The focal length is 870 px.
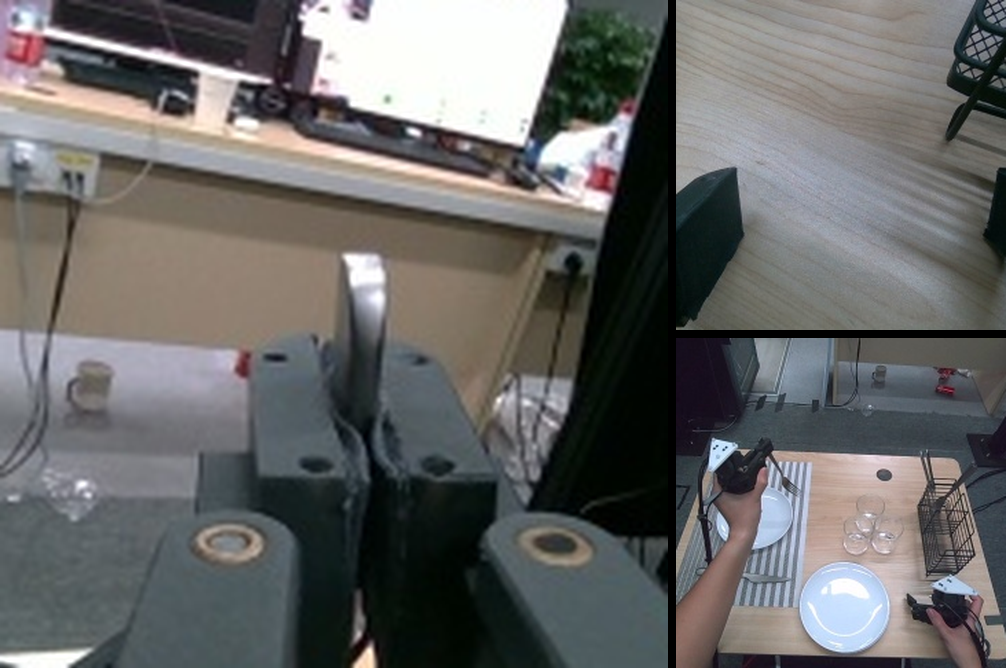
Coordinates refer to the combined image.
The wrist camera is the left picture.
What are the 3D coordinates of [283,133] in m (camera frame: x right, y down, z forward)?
(-0.105, -0.408, 1.770)

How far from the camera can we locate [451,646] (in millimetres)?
84

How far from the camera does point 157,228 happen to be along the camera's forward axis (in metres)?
1.52

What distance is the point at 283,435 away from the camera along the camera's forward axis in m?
0.09

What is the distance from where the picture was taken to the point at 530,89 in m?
2.08

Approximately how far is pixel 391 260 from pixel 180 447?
0.64 metres

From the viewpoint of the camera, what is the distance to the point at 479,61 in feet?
6.70

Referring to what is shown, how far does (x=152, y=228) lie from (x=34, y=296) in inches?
9.48

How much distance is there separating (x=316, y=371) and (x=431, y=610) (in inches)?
1.30

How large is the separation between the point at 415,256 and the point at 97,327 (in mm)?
663

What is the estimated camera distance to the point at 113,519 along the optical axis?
161.8 cm

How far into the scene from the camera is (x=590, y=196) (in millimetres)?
1997

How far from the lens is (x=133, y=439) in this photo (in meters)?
1.93

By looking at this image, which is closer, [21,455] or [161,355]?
[21,455]

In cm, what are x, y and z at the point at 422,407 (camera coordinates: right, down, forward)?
(0.9, 0.8, 9.4)

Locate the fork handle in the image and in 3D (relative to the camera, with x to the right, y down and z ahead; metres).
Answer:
(363, 331), at (0.003, 0.000, 0.092)

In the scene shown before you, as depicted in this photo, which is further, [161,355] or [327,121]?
[161,355]

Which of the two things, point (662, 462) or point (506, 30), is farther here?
point (506, 30)
